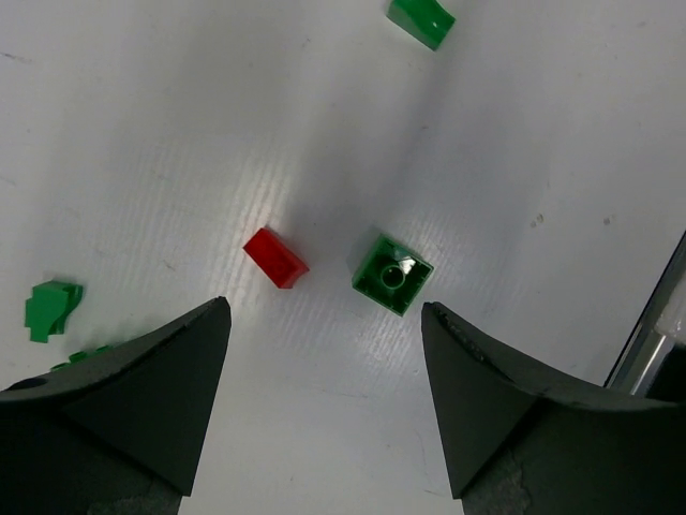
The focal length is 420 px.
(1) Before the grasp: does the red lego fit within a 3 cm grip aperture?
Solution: Yes
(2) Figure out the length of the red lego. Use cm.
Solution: 3.3
